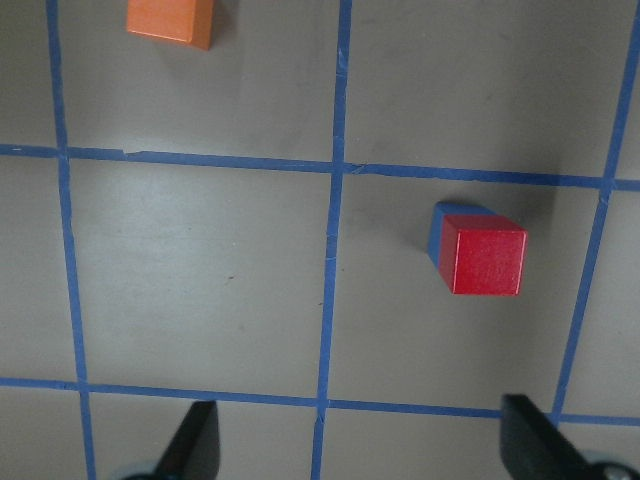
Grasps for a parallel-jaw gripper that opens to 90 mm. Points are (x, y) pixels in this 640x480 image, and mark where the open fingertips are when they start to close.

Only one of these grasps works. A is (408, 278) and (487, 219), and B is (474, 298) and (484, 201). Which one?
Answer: B

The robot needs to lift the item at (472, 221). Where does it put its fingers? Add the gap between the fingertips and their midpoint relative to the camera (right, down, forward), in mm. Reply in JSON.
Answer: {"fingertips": [[463, 300], [484, 197]], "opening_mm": 83, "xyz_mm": [117, 8, 358]}

